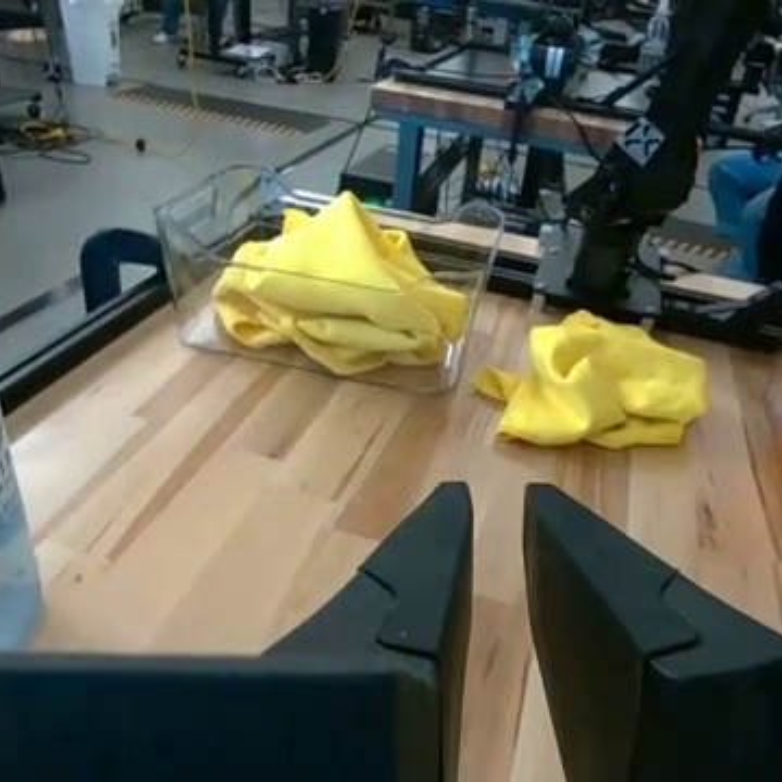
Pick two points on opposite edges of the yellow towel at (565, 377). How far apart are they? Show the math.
Actual size ≈ 17.2 cm
Endpoints: (481, 373), (704, 386)
Size in the image = √((704 - 481)² + (386 - 373)²) = 223 px
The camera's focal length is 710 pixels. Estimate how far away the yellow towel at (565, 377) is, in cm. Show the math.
Distance from the camera = focal length · actual size / size in the image = 710 · 17.2 / 223 = 54.8 cm
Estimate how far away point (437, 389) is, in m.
0.553
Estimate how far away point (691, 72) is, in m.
0.573
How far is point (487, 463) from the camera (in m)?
0.484
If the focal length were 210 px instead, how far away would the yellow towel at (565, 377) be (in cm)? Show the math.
Distance from the camera = focal length · actual size / size in the image = 210 · 17.2 / 223 = 16.2 cm
